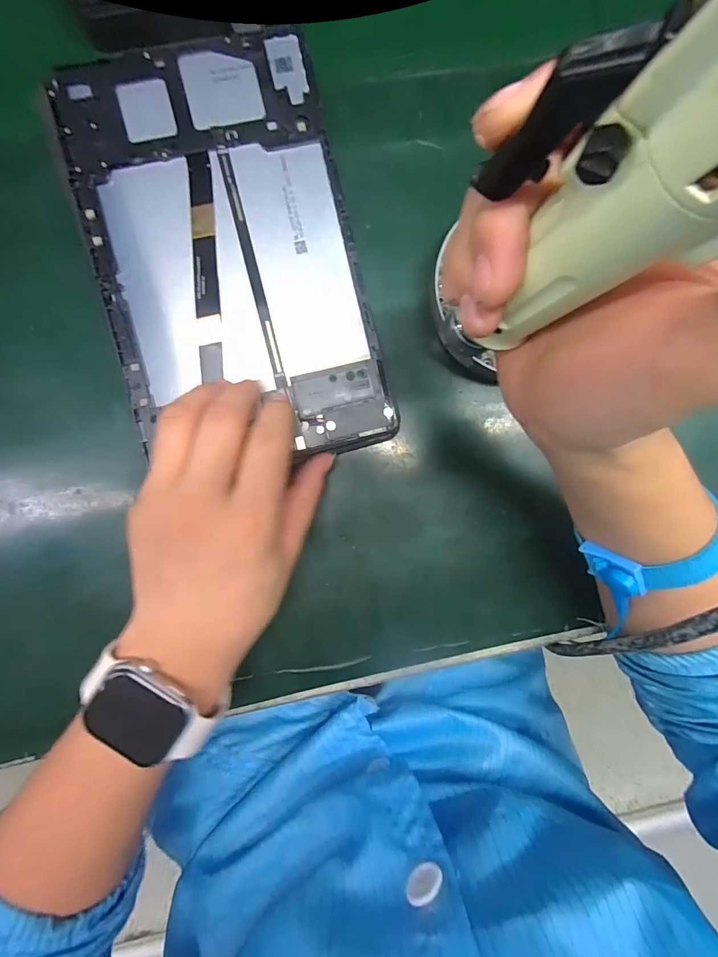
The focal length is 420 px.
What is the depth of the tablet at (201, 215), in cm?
24.5
